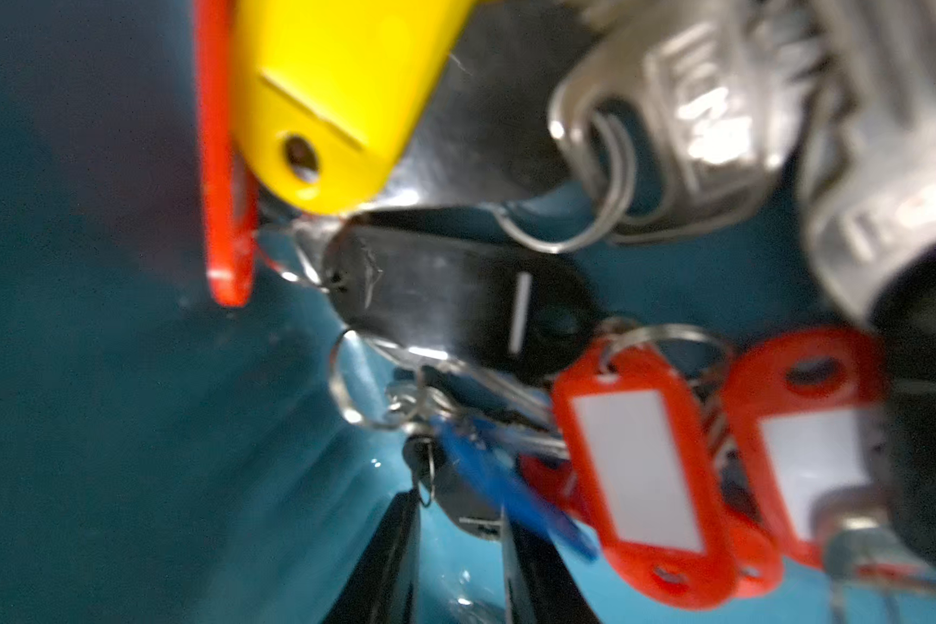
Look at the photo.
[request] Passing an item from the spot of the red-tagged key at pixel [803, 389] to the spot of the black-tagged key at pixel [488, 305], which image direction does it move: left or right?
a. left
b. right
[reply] a
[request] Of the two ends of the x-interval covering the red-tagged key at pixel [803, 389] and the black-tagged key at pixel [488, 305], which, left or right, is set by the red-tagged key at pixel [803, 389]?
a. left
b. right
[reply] b
